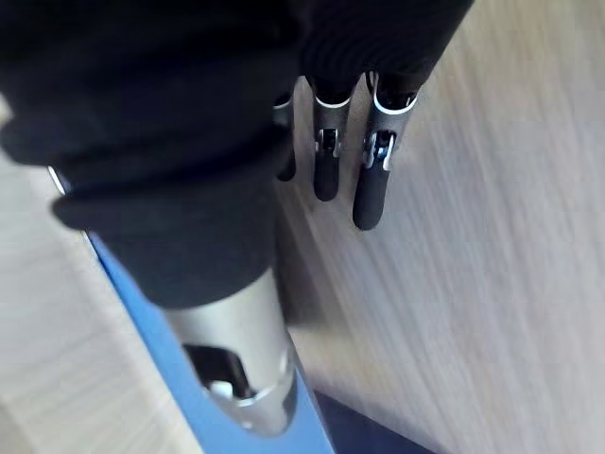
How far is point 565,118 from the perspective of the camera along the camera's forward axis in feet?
0.26

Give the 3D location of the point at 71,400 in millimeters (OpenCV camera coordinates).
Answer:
(-203, 148, 259)

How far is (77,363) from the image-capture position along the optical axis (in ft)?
0.87

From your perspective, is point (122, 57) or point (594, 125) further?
point (594, 125)

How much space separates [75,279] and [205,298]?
28.2cm

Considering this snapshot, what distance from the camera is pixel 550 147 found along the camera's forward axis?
8.4 cm

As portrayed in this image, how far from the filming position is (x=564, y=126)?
8.0 centimetres

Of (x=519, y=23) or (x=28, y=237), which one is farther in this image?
(x=28, y=237)

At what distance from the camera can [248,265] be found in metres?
0.06

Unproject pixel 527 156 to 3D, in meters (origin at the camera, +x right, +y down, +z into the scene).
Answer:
(0.072, -0.025, 0.088)

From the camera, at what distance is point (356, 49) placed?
0.06 m

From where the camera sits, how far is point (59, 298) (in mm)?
264

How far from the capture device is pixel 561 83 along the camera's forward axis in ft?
0.25

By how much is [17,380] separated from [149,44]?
0.32 m

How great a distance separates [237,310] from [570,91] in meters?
0.10

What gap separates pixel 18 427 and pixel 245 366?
0.955ft

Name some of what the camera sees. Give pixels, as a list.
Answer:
- blue folder (143,317)
